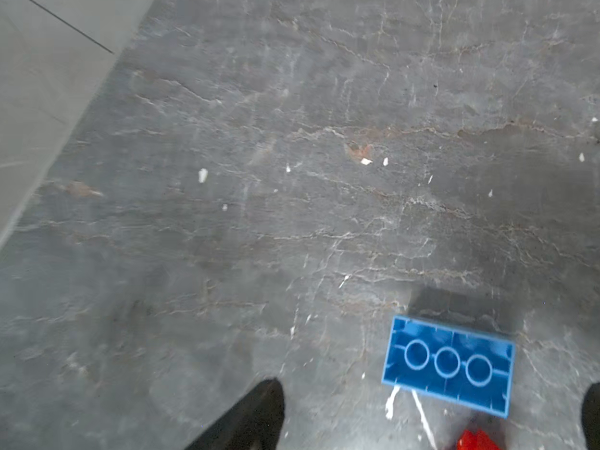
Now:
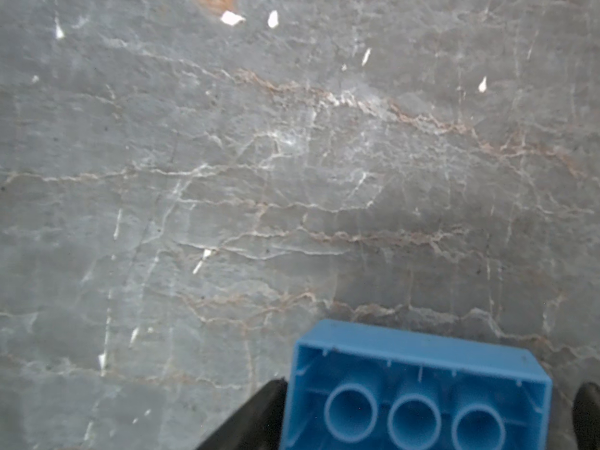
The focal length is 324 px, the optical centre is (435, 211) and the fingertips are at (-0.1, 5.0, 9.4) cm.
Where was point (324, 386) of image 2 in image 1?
[404, 342]
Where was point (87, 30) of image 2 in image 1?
[300, 168]
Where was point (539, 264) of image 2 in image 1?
[521, 291]
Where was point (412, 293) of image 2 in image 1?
[450, 304]
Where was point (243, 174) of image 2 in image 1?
[366, 237]
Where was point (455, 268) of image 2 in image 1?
[473, 291]
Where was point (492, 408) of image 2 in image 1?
[486, 358]
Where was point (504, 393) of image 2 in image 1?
[494, 353]
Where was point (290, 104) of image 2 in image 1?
[391, 203]
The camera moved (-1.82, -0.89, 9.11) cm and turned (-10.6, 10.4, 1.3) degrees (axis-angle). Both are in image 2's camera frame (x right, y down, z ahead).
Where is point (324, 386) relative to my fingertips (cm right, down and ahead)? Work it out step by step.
Same point in image 1: (404, 342)
Lens distortion: small
Without the rotation = (404, 342) rotated by (10.6, -10.4, -1.3) degrees = (349, 281)
Shift in y = 281 - 386 = -105 px
Pixels from centre = 281 - 211 = 70 px
Depth = (focal length * move down - pixels from centre * move ahead) / shift = (324 * (-0.89) - 70 * 9.11) / (-105) = (-288.36 - 637.7) / (-105) = -926.06 / (-105) = 8.8 cm
Right of the camera ≈ -3.0 cm
Down from the camera ≈ 4.5 cm
Offset = (right, down, depth) - fingertips = (-3.0, 4.5, 8.8) - (-0.1, 5.0, 9.4) = (-2.9, -0.5, -0.6) cm
Is that point where the fingertips would close? maybe
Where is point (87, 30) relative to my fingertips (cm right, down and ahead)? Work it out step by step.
Same point in image 1: (300, 168)
Lens distortion: small
Without the rotation = (300, 168) rotated by (10.6, -10.4, -1.3) degrees = (214, 101)
Shift in x = 214 - 87 = 127 px
Pixels from centre = 214 - 435 = -221 px
Depth = (focal length * move right - pixels from centre * move ahead) / shift = (324 * (-1.82) - (-221) * 9.11) / 127 = (-589.68 - (-2013.31)) / 127 = 1423.63 / 127 = 11.2 cm
Right of the camera ≈ -12.1 cm
Down from the camera ≈ -5.9 cm
Offset = (right, down, depth) - fingertips = (-12.1, -5.9, 11.2) - (-0.1, 5.0, 9.4) = (-12.0, -10.9, 1.8) cm
Is that point where the fingertips would close? no
